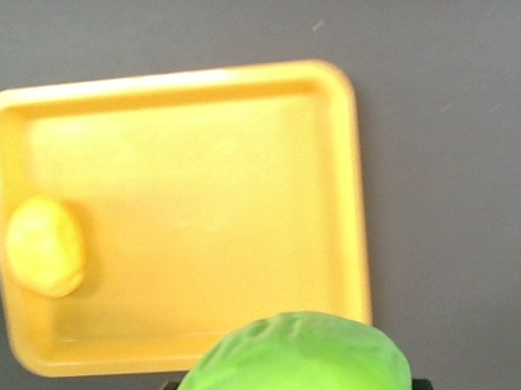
Input: real length of the small oblong yellow-orange potato?
Output: 8.8 cm
Input: Depth estimate for the small oblong yellow-orange potato, please.
Output: 44.7 cm
